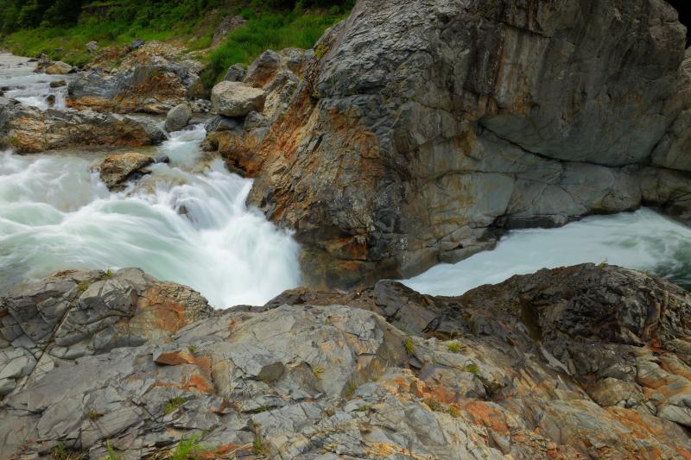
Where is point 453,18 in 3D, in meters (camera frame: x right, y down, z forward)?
(2.48, -4.85, 9.89)

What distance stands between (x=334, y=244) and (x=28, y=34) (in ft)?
157

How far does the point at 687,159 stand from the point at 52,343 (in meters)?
16.8

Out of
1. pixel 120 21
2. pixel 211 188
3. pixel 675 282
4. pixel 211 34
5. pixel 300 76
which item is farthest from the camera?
pixel 120 21

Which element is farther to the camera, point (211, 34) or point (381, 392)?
point (211, 34)

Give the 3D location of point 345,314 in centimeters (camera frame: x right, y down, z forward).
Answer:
(-1, 117, 596)

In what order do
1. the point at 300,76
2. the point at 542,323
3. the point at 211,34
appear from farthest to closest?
the point at 211,34
the point at 300,76
the point at 542,323

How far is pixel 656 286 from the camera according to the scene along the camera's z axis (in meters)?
7.92

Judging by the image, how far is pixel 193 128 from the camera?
17766 mm

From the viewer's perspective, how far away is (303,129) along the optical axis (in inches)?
478

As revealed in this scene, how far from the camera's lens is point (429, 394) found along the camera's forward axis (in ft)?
16.2

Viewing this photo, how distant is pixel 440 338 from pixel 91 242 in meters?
7.37

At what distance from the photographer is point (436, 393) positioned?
5051 millimetres

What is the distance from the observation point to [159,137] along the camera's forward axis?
15.9m

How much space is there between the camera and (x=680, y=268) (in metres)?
10.8

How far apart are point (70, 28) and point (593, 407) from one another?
166ft

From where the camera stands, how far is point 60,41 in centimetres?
3806

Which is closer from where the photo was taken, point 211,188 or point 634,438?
point 634,438

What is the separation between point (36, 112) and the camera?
1450cm

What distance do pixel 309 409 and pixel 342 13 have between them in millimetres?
27135

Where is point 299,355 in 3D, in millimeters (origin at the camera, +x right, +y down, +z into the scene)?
(-534, 1447, 4988)

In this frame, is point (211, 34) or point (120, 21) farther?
point (120, 21)

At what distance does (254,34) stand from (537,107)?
20.4m
